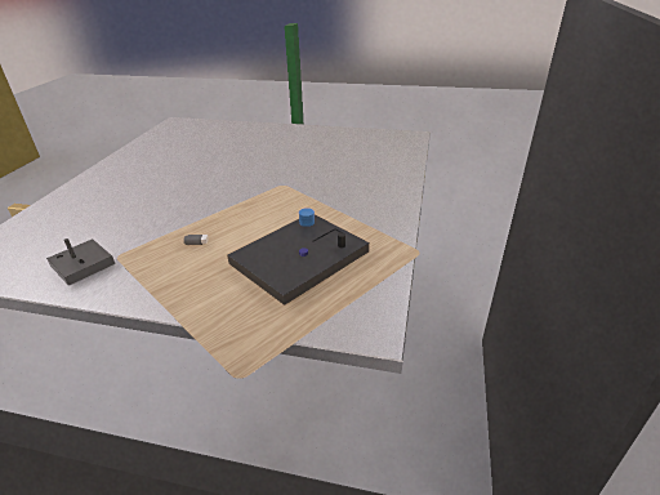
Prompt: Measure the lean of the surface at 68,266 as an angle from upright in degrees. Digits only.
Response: 90

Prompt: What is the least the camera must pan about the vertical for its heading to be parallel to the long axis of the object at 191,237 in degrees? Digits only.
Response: 89

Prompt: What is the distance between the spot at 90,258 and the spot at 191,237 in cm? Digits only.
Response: 18.2

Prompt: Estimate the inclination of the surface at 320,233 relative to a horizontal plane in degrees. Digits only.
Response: 5

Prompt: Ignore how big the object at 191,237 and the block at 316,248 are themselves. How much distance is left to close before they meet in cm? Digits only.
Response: 8.4

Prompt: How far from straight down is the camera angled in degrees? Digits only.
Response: 55

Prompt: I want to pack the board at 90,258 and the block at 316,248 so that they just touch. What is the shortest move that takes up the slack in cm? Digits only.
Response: 21.6

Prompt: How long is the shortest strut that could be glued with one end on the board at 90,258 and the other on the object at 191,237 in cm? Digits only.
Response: 12.8

